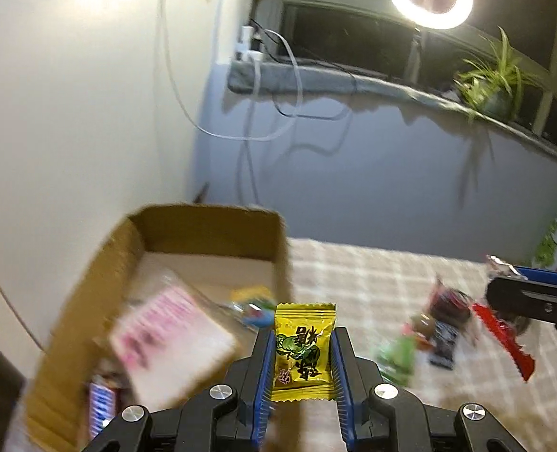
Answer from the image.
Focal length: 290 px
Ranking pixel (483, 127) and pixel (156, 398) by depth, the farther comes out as pixel (483, 127).
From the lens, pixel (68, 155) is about 22.7 cm away.
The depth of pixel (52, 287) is 21.6 cm.
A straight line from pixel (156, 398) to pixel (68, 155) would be 23.5 cm long.
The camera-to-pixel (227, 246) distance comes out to 30.0 cm.
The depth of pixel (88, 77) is 22.5 cm.
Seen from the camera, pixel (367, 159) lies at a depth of 66.6 cm.
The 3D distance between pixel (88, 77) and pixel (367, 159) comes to 59.7 cm.
